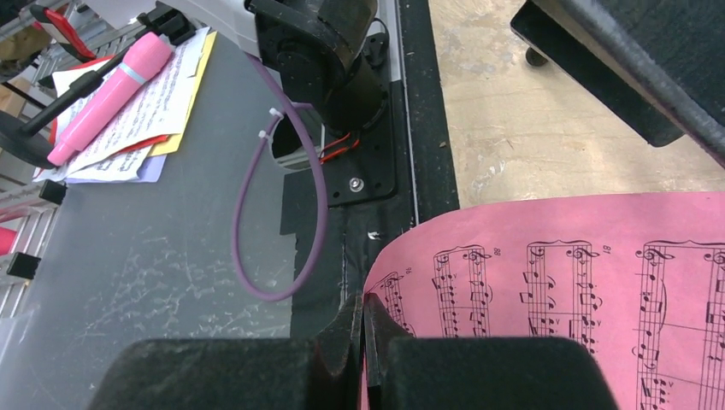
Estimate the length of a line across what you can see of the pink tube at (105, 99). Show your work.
Actual size ≈ 24.6 cm
Opposite edges: (47, 159), (165, 38)
Size in pixels = sqrt((165 - 47)^2 + (159 - 38)^2) = 169 px
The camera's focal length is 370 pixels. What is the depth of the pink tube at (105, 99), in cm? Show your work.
Depth = focal length * actual size / size in pixels = 370 * 24.6 / 169 = 53.9 cm
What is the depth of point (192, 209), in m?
0.41
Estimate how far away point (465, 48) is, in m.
0.36
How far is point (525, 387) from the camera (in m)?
0.03
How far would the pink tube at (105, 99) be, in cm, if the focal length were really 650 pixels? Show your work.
Depth = focal length * actual size / size in pixels = 650 * 24.6 / 169 = 94.6 cm
